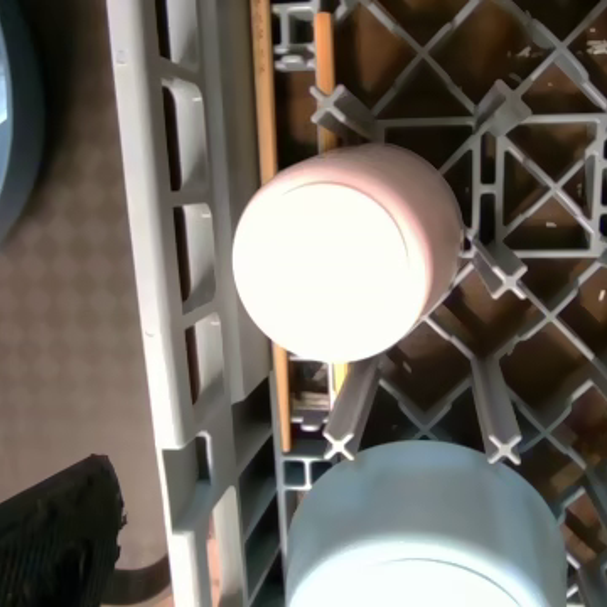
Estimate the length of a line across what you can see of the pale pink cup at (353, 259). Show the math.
Actual size ≈ 5.6 cm
Edges: (304, 160), (395, 342)
Size in the image = √((395 - 304)² + (342 - 160)²) = 203 px
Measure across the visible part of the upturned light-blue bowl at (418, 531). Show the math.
Actual size ≈ 10.4 cm
Edges: (292, 523), (553, 523)
Size in the image = 553 - 292 = 261 px
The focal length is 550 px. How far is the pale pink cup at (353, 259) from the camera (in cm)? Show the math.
Depth = focal length · actual size / size in the image = 550 · 5.6 / 203 = 15.2 cm
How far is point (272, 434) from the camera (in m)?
0.27
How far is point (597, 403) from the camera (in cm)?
26.1
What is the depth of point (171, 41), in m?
0.18
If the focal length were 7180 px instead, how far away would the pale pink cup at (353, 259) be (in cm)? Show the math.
Depth = focal length · actual size / size in the image = 7180 · 5.6 / 203 = 198.1 cm
